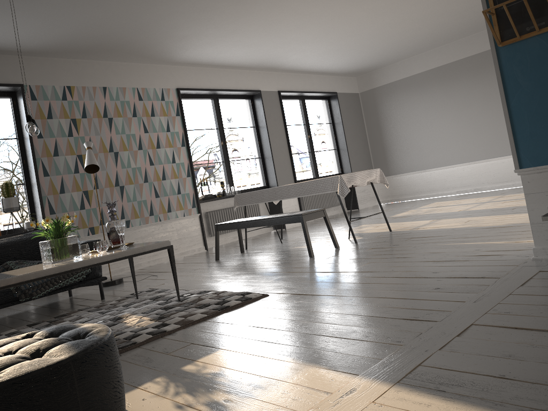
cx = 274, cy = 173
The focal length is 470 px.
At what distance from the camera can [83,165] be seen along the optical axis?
6.35 meters

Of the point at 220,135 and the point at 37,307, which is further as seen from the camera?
the point at 220,135

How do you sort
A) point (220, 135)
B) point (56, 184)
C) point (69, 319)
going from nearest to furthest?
point (69, 319)
point (56, 184)
point (220, 135)

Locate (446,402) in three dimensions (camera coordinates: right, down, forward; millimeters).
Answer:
(539, 715, 1478)

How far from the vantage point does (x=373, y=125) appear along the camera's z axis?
10866 millimetres

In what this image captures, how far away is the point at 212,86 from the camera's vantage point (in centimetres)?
807

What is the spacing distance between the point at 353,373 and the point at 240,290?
83.3 inches

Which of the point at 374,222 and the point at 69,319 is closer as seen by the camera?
the point at 69,319

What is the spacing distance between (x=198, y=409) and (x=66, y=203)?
5.01 metres

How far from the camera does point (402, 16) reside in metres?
7.22

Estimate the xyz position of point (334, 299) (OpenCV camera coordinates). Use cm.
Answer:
(38, 80, 300)

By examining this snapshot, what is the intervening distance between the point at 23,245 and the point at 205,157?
136 feet

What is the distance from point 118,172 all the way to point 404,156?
20.6ft

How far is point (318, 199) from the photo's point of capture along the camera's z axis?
9769mm

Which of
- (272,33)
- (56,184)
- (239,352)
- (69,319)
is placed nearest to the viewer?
(239,352)

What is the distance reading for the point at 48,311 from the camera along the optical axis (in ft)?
14.7

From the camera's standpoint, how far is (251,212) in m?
8.48

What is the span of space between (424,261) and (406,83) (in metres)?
7.23

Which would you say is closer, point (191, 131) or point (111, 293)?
point (111, 293)

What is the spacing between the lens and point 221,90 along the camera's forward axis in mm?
8138

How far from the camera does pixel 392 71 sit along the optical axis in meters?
10.4

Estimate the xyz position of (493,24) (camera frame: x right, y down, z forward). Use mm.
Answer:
(1447, -982, 3126)

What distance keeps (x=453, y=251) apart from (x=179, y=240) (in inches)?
174
